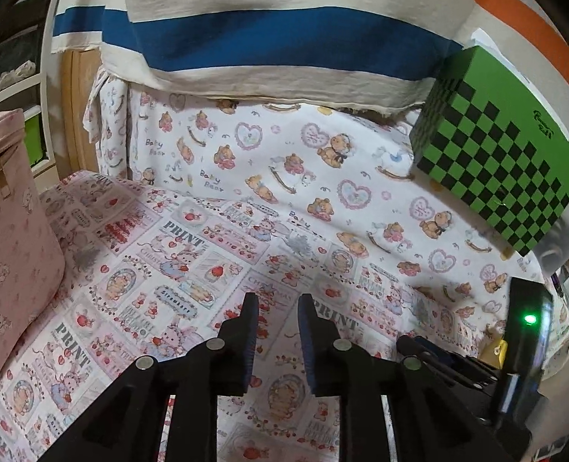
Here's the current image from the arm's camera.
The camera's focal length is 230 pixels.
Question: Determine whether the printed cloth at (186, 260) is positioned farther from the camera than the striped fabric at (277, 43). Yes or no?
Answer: yes

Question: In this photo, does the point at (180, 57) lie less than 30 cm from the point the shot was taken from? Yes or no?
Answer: yes

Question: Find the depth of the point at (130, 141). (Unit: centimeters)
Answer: Its depth is about 34.0 cm.

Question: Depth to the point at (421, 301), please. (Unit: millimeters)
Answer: It's roughly 255 mm from the lens.

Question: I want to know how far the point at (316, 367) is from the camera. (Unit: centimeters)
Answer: The camera is 7.1 cm from the point at (316, 367).

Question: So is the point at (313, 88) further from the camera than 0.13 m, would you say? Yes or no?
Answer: yes

